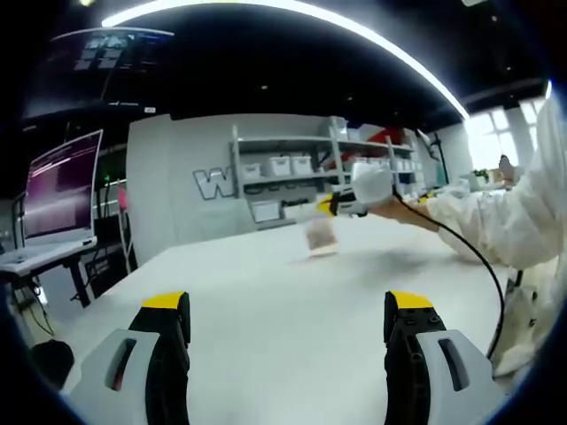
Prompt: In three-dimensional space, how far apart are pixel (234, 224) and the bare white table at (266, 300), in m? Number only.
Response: 1.273

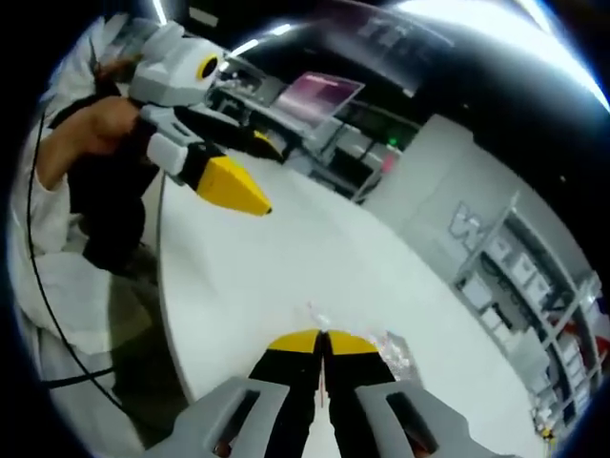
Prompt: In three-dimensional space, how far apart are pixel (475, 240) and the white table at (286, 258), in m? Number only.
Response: 2.915

